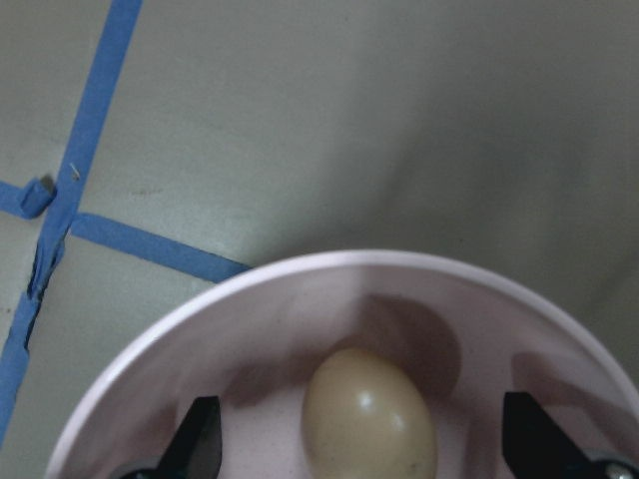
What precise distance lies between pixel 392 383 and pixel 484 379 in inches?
1.33

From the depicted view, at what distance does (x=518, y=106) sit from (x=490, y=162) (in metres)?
0.023

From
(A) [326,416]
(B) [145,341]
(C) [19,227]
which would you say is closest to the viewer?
(B) [145,341]

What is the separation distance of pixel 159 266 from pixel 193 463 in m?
0.078

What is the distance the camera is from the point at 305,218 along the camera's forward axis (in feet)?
0.560

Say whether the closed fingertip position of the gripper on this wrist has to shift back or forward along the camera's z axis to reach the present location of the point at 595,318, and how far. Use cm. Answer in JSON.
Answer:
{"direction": "forward", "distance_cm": 1.9}

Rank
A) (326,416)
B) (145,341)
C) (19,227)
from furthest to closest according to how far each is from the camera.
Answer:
(19,227)
(326,416)
(145,341)

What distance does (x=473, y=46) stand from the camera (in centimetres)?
16.9

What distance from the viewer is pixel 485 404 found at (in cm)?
15.9

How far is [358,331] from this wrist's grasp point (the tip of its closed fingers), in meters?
0.026

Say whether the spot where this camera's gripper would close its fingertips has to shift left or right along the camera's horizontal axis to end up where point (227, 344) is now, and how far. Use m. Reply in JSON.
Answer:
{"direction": "left", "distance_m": 0.043}

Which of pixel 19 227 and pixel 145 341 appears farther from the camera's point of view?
pixel 19 227

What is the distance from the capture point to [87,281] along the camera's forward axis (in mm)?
168

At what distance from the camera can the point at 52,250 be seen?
6.57 inches

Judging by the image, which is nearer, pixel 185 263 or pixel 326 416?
pixel 326 416

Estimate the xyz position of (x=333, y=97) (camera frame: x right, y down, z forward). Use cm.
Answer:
(0.4, -5.2, 16.8)

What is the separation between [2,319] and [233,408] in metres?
0.091

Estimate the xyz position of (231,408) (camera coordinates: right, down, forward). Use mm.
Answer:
(-33, 60, 163)

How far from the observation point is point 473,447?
16.5 centimetres

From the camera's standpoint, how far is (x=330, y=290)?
0.150 m

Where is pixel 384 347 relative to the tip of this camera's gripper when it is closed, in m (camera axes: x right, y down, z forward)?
(0.010, -0.019, 0.005)

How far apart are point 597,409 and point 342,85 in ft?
0.422

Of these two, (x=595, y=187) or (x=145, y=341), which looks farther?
(x=595, y=187)

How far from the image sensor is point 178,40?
164 mm

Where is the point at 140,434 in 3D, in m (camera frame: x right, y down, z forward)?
(-0.054, 0.058, 0.135)

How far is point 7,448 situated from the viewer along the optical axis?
171 mm

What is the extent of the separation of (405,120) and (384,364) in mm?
88
